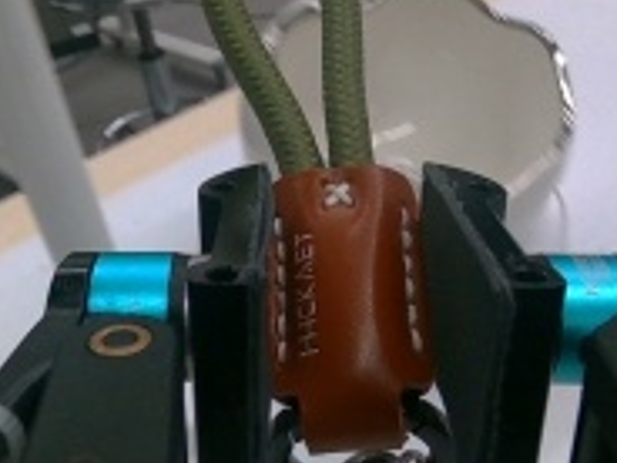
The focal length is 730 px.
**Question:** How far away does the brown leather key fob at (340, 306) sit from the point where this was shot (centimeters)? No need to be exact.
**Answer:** The brown leather key fob at (340, 306) sits about 9 cm away.

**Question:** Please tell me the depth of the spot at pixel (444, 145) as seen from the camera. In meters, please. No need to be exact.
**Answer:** Close to 0.34 m.

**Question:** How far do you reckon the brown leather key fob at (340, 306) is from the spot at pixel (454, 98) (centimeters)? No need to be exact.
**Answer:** I get 27 cm.

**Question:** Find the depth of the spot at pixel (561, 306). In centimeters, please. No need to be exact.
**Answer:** About 8 cm.

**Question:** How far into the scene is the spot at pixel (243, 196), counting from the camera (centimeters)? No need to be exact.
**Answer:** About 10 cm.

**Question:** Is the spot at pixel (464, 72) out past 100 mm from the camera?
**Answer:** yes

